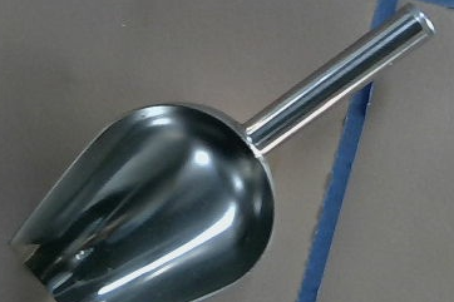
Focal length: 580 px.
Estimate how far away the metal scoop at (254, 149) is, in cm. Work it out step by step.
Actual span ≈ 23.5 cm
Edge pixels: (45, 285), (429, 37)
Span in pixels = √((429 - 45)² + (285 - 37)²) = 457 px
Depth = focal length × actual span / span in pixels = 580 × 23.5 / 457 = 29.8 cm
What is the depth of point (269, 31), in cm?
31.1
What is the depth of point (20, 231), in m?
0.303
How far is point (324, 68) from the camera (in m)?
0.264
